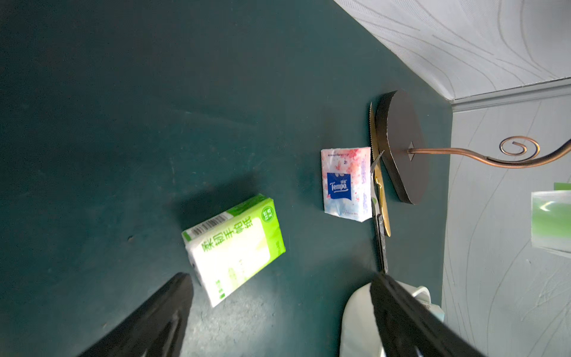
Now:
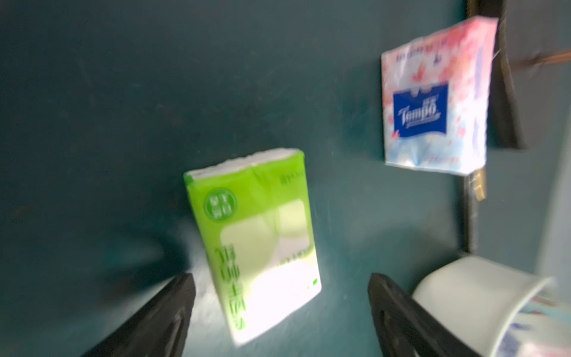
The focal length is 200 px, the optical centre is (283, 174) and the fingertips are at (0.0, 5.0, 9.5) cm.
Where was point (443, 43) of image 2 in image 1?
[347, 155]
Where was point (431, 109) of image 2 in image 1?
[344, 186]
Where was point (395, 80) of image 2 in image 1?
[327, 166]
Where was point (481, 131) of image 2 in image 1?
[368, 199]
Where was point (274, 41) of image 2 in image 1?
[263, 146]
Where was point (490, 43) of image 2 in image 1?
[368, 157]
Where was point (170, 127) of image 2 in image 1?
[208, 192]
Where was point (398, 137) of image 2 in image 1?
[330, 198]
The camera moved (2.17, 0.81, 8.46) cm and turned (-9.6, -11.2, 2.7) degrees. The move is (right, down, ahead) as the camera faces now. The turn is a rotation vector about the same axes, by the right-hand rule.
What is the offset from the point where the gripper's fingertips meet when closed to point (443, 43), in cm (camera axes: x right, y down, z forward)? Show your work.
Match in image 1: (347, 155)
Lens distortion: small
With the camera's turn undone = (347, 155) rotated by (9.6, 11.2, -2.7) degrees = (395, 112)
Shift in y = 112 − 43 = 69 px
Pixels from centre = 112 − 174 = -62 px
Depth = (focal length × move down − pixels from centre × move ahead) / shift = (200 × 0.81 − (-62) × 8.46) / 69 = (162 − (-524.52)) / 69 = 686.52 / 69 = 9.9 cm
Right of the camera ≈ 8.0 cm
Down from the camera ≈ -6.1 cm
Offset = (right, down, depth) − fingertips = (8.0, -6.1, 9.9) − (0.0, 5.0, 9.5) = (8.0, -11.1, 0.4) cm
Between the fingers? no
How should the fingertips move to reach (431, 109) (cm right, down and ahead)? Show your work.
Match in image 1: (344, 186)
Lens distortion: small
With the camera's turn undone = (344, 186) rotated by (9.6, 11.2, -2.7) degrees = (390, 148)
Shift in x = 390 − 431 = -41 px
Pixels from centre = 390 − 283 = 107 px
Depth = (focal length × move right − pixels from centre × move ahead) / shift = (200 × 2.17 − 107 × 8.46) / (-41) = (434 − 905.22) / (-41) = -471.22 / (-41) = 11.5 cm
Right of the camera ≈ 8.6 cm
Down from the camera ≈ -3.5 cm
Offset = (right, down, depth) − fingertips = (8.6, -3.5, 11.5) − (0.0, 5.0, 9.5) = (8.6, -8.5, 2.0) cm
Between the fingers? no
